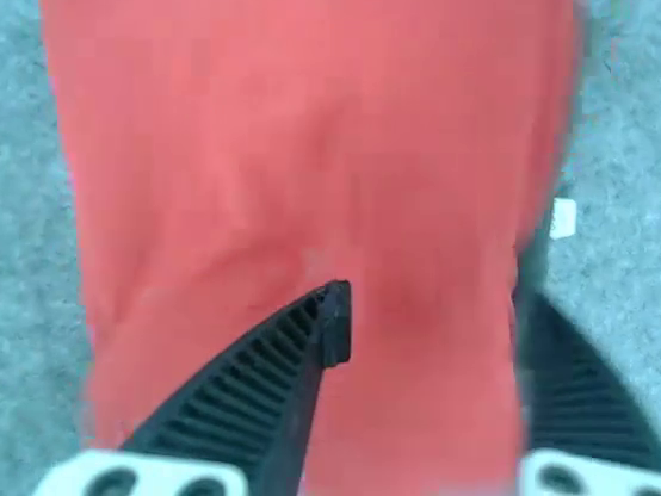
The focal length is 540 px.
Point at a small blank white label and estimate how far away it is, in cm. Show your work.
Pixel: (563, 216)
Opposite edges: (563, 198), (563, 237)
Span in pixels = 237 - 198 = 39 px
Actual span ~ 1.7 cm
Distance = focal length * actual span / span in pixels = 540 * 1.7 / 39 = 23.5 cm
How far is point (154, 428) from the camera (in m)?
0.08
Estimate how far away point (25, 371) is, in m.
0.19
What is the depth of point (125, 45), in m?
0.17
